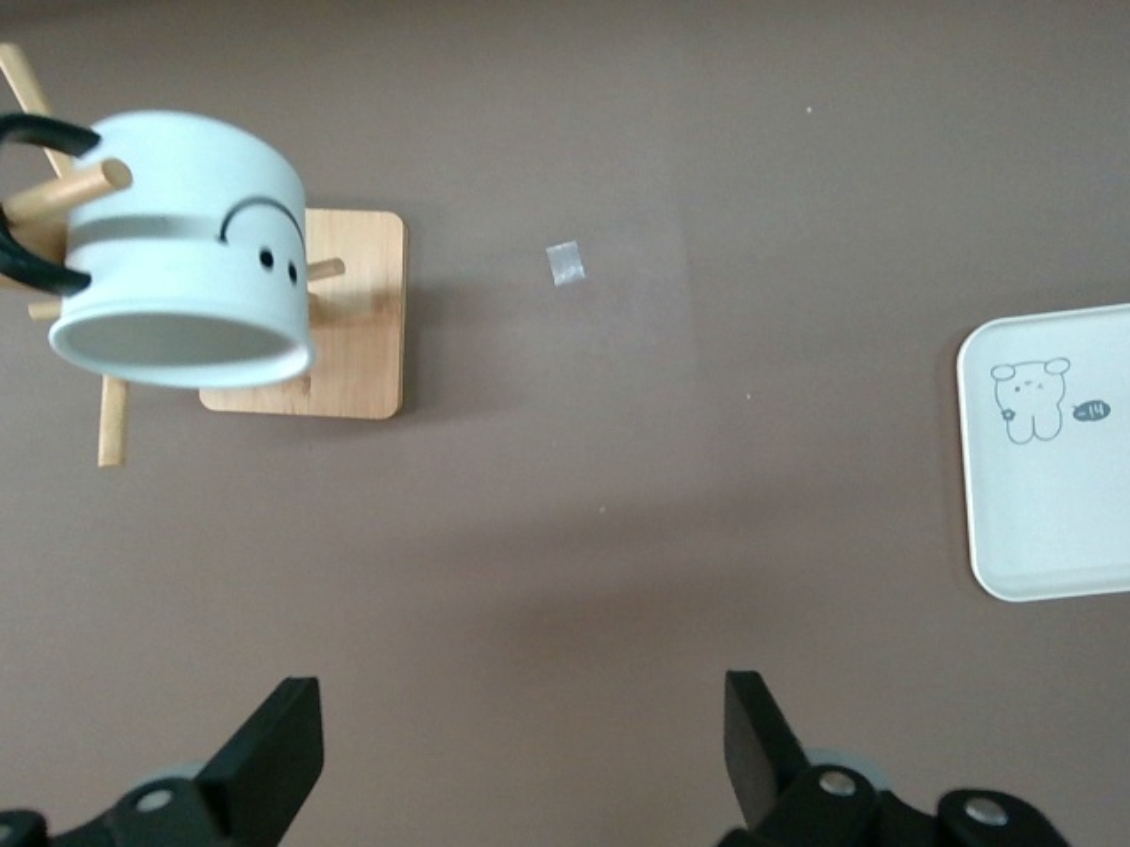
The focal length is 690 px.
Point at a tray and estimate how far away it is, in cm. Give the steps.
Location: (1042, 378)
Endpoints: (1043, 314), (1043, 599)
Apparent size = 599 - 314 = 285 px
Physical size ≈ 22.1 cm
Distance = focal length * physical size / apparent size = 690 * 22.1 / 285 = 53.5 cm
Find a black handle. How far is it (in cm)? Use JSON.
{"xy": [18, 265], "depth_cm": 23.0}
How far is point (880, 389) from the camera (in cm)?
52.7
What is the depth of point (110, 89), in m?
0.534
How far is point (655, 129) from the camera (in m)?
0.519
